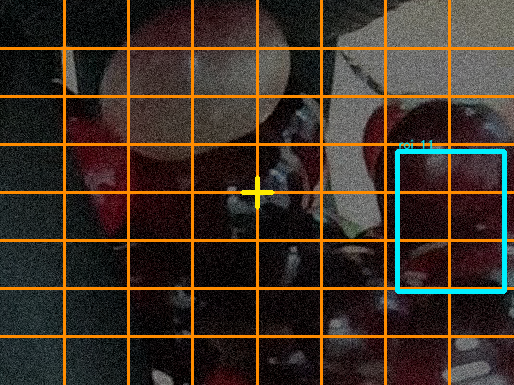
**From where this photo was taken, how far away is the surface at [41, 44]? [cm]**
7.4 centimeters.

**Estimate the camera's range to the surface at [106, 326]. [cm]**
6.6 centimeters.

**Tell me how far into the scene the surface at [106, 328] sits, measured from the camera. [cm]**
6.6 centimeters.

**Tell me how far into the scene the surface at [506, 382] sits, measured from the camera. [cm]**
7.1 centimeters.

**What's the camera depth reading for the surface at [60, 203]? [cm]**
5.9 centimeters.

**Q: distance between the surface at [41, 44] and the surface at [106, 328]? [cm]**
3.8 centimeters.

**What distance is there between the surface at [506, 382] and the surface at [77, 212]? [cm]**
5.0 centimeters.

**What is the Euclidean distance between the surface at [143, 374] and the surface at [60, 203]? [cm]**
2.9 centimeters.

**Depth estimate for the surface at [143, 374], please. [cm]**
7.6 centimeters.

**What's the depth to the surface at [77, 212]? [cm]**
6.3 centimeters.

